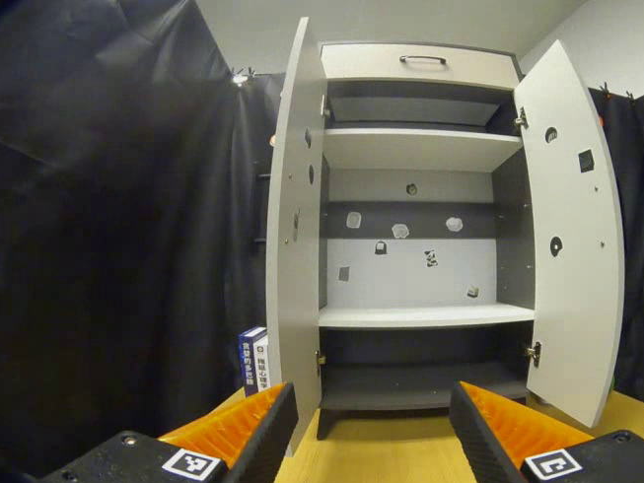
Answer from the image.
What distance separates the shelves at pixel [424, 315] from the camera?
61.6 centimetres.
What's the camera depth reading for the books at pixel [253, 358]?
Estimated at 70.8 centimetres.
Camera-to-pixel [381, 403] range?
59.6 centimetres or so.
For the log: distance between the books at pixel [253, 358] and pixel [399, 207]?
Best guess: 61.3 centimetres.
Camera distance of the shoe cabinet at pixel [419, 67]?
That's 62.3 centimetres.
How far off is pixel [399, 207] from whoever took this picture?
I'd say 88.8 centimetres.
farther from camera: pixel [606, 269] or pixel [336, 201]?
Pixel [336, 201] is farther.
